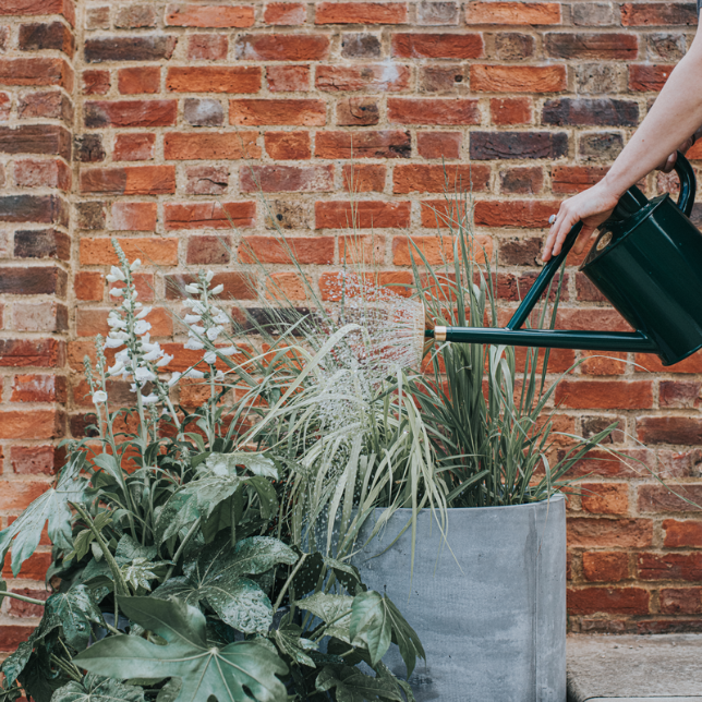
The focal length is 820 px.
A straight line from the weathered brick at (x=518, y=145) to the red brick at (x=131, y=249) would be 89 cm long.
Measured from the camera, the weathered brick at (x=518, y=145) is 180 cm away.
distance from point (x=445, y=21) to point (x=483, y=176) is roughly 36 cm
Seen from the camera, the red brick at (x=131, y=249) lies at a depth of 181 cm.
The straight-line distance between point (x=376, y=250) and point (x=589, y=474) is 65 cm.
Point (x=589, y=474) is at a depth of 167 cm.
